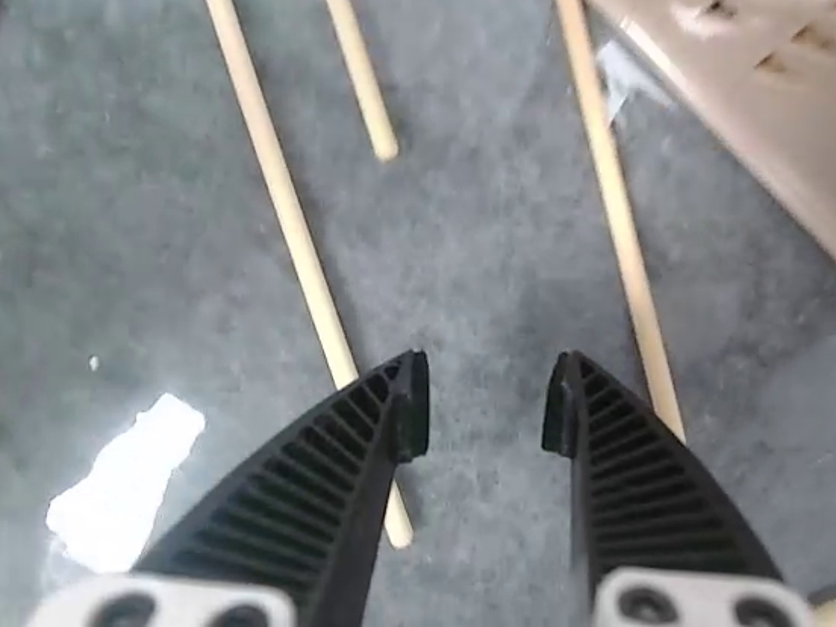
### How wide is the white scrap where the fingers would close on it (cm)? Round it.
2 cm

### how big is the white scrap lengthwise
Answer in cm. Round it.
5 cm

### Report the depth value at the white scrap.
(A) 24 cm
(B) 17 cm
B

